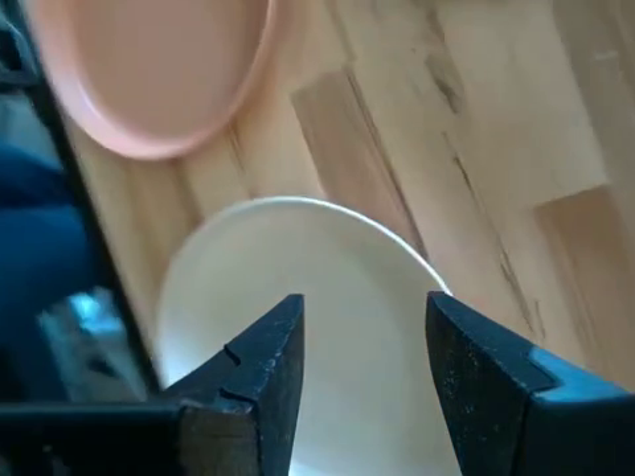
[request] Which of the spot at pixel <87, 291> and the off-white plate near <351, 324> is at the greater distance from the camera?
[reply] The spot at pixel <87, 291>
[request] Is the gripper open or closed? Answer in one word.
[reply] Open
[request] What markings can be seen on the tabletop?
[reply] Wood grain with dark streaks
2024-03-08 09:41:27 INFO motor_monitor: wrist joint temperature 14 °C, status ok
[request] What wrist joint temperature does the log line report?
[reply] The log line reports a wrist joint temperature of 14 °C.
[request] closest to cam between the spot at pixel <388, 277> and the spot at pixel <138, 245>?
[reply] The spot at pixel <388, 277>
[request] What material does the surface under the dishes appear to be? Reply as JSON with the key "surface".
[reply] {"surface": "wood"}
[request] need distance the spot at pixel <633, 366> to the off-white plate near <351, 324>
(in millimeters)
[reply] Approximately 140 mm
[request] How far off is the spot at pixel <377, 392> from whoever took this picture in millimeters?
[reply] Approximately 255 mm
